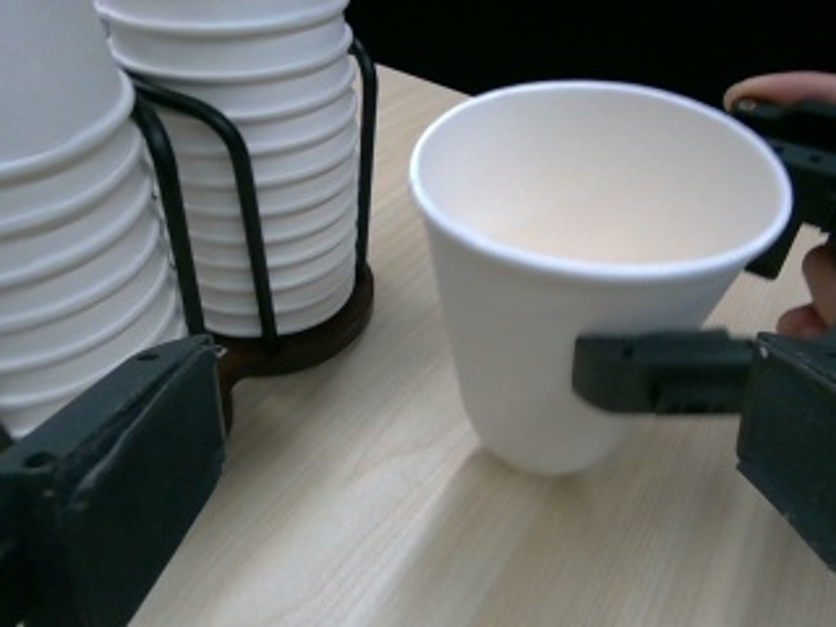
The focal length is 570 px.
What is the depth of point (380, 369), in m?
0.276
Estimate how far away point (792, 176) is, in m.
0.171
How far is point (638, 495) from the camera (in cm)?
24.0
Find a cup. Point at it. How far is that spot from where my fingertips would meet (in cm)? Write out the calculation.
Where the fingertips would meet: at (484, 351), depth ≈ 11.4 cm
Cup: at (604, 194), depth ≈ 18.7 cm
Ahead = object depth - fingertip depth = 18.7 - 11.4 = 7.3 cm
Right of the fingertips ≈ 4.6 cm
Down from the fingertips ≈ -4.7 cm
Distance = sqrt(ahead^2 + right^2 + down^2) = sqrt(7.3^2 + 4.6^2 + (-4.7)^2) = 9.8 cm
